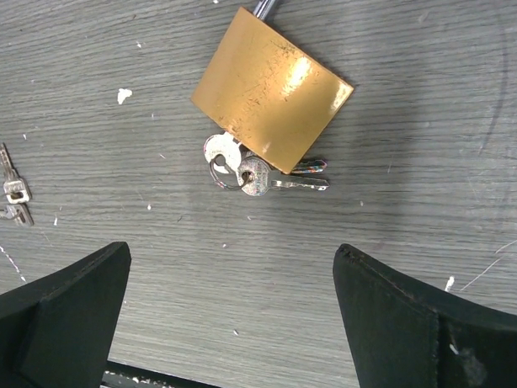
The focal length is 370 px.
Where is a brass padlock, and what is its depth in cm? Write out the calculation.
Location: (273, 97)
Opposite edges: (214, 55), (320, 132)
Span in pixels = sqrt((320 - 214)^2 + (132 - 55)^2) = 131 px
Real span ≈ 5.5 cm
Distance = focal length * real span / span in pixels = 370 * 5.5 / 131 = 15.5 cm
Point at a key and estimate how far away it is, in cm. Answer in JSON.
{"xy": [15, 187], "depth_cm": 24.4}
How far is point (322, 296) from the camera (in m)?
0.191
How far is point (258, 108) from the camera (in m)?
0.151
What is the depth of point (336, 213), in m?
0.173
